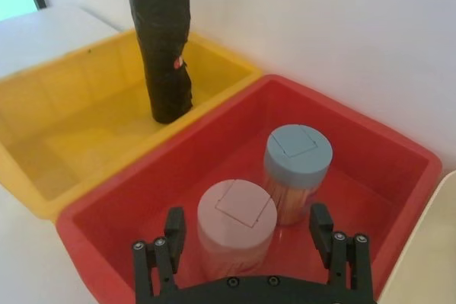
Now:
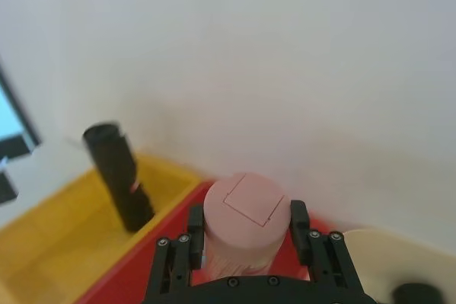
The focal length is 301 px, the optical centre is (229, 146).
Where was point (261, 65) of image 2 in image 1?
out of view
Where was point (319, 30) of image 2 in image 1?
out of view
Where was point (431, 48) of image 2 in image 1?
out of view
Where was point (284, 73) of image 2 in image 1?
out of view
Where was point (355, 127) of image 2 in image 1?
out of view
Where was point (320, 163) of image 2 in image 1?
[429, 79]
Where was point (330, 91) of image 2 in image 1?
out of view
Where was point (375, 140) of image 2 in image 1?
out of view
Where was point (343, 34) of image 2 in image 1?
out of view
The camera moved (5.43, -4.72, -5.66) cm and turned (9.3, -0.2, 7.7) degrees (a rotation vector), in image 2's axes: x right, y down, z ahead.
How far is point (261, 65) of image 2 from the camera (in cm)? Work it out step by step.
In image 1: out of view, so can't triangulate
Estimated depth ≈ 25.9 cm
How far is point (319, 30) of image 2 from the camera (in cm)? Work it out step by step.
In image 1: out of view, so can't triangulate
Estimated depth ≈ 20.7 cm
